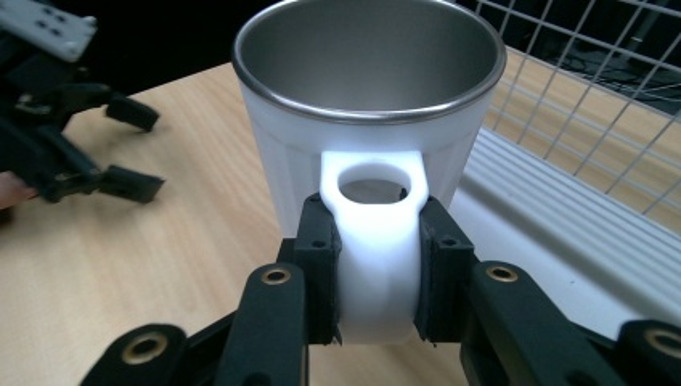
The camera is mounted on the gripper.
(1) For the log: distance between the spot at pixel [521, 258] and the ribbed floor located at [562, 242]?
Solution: 3.6 centimetres
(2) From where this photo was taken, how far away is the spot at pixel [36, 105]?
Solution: 22.8 centimetres
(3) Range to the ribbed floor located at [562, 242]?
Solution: 24.0 centimetres
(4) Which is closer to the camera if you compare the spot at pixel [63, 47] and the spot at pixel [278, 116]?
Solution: the spot at pixel [278, 116]
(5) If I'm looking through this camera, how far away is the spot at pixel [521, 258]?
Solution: 23.2 centimetres
